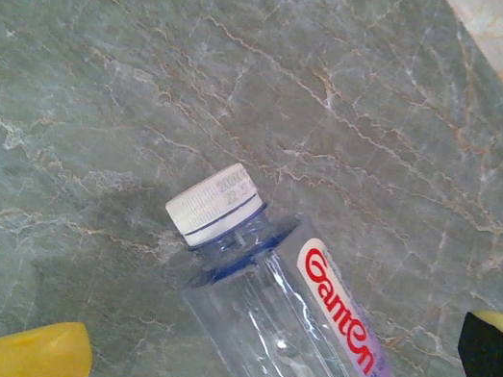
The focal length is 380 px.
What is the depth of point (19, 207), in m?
0.142
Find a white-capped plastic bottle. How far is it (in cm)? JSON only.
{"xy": [304, 357], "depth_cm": 12.1}
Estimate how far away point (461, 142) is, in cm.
21.6
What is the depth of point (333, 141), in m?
0.188
